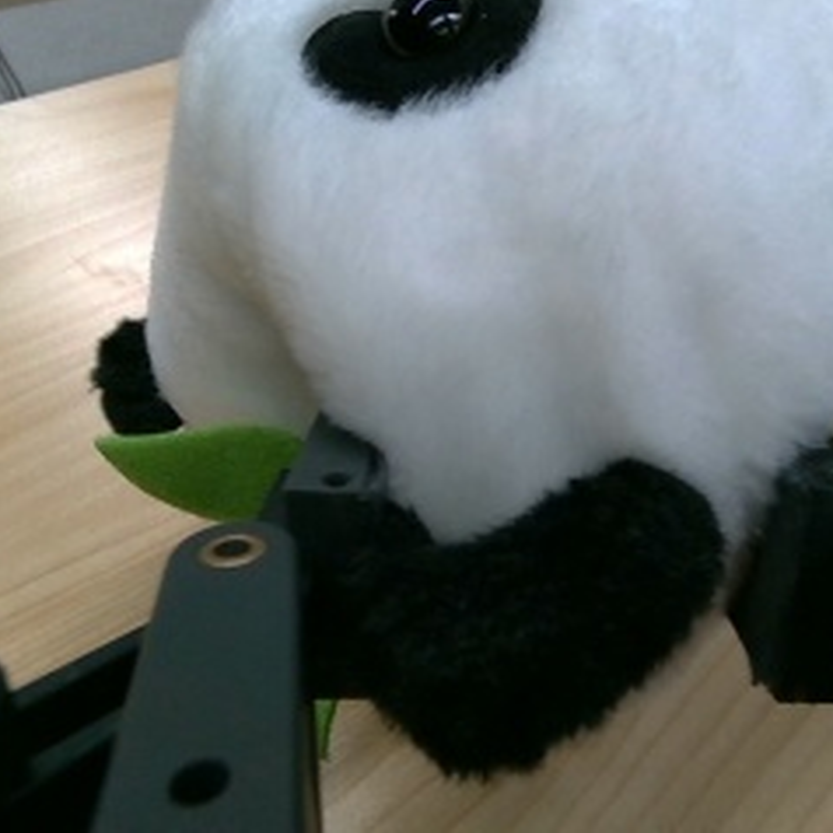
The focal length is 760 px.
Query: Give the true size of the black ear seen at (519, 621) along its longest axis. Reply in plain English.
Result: I make the black ear seen at (519, 621) about 0.039 m.
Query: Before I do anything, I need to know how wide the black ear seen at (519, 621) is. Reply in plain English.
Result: I'd estimate 0.026 m.
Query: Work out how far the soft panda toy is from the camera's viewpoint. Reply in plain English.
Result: It's 0.089 m away.
